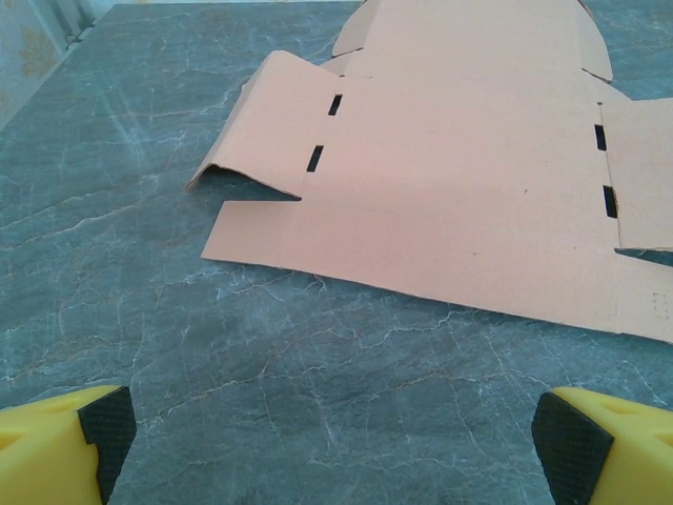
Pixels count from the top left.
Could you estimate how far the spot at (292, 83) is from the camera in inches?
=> 9.5 inches
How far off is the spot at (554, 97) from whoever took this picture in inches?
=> 9.4 inches
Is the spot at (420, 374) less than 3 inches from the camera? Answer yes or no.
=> no
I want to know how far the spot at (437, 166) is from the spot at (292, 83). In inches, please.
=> 3.9 inches
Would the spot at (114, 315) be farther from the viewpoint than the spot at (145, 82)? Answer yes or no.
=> no
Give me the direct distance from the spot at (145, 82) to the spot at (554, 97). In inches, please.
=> 11.0 inches
